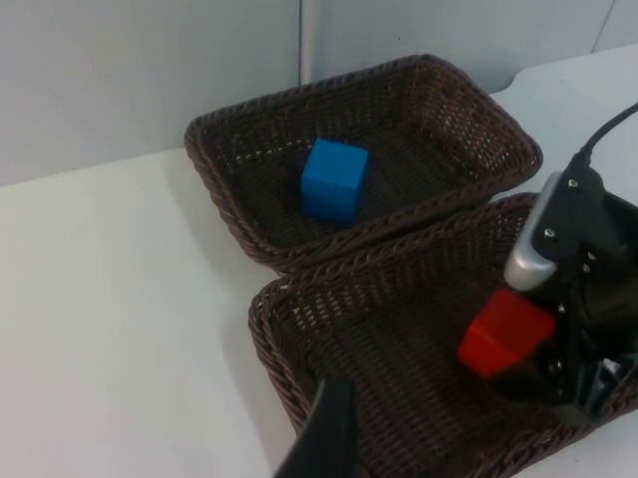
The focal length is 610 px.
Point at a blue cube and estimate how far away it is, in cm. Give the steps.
Position in the image: (335, 166)
Opposite edges: (324, 218), (340, 144)
Span in pixels = sqrt((340 - 324)^2 + (218 - 144)^2) = 76 px
Real span ≈ 6.8 cm
Depth = focal length * real span / span in pixels = 610 * 6.8 / 76 = 54.6 cm
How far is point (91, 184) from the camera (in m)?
0.60
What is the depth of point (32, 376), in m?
0.47
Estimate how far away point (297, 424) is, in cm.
39.8
